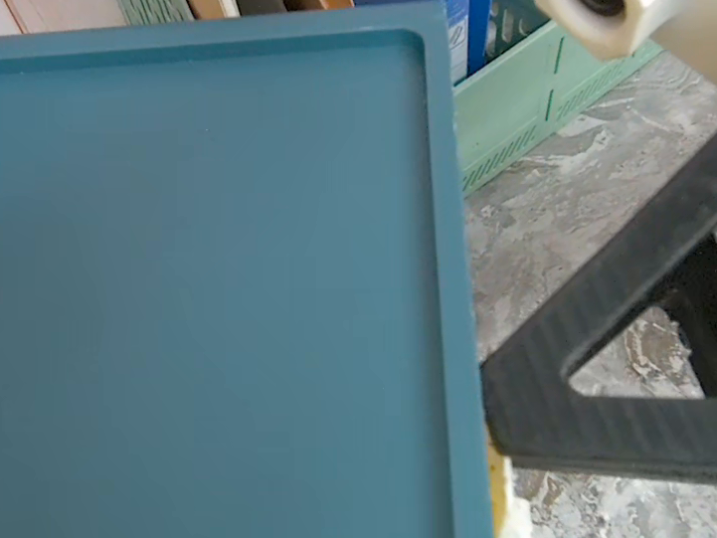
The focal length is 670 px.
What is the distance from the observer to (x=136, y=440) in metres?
0.12

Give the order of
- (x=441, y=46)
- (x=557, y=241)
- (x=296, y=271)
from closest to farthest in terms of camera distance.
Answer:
(x=296, y=271), (x=441, y=46), (x=557, y=241)

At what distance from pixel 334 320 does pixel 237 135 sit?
49 mm

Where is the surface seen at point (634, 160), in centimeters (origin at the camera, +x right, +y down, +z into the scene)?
(17.1, -6.3, 42.1)

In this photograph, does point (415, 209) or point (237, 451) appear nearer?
point (237, 451)

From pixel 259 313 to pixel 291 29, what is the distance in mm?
69

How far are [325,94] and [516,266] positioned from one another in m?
0.26

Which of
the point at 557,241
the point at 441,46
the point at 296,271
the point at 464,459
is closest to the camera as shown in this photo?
the point at 464,459

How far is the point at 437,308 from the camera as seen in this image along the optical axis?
0.12 m

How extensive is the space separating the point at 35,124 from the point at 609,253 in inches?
5.06

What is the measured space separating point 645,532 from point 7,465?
0.934ft

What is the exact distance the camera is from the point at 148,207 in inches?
5.52

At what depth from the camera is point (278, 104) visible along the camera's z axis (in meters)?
0.15

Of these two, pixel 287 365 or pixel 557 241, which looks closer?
pixel 287 365

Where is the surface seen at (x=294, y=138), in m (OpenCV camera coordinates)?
(-0.014, -0.027, 0.146)

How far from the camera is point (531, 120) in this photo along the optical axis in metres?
0.40

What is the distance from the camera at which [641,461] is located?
0.350 feet

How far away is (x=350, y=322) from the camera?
0.12 meters

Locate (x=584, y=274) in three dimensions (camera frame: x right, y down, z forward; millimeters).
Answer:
(37, 1, 112)

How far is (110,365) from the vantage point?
0.405ft

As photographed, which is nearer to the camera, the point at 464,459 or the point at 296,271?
the point at 464,459

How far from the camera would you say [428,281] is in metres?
0.13
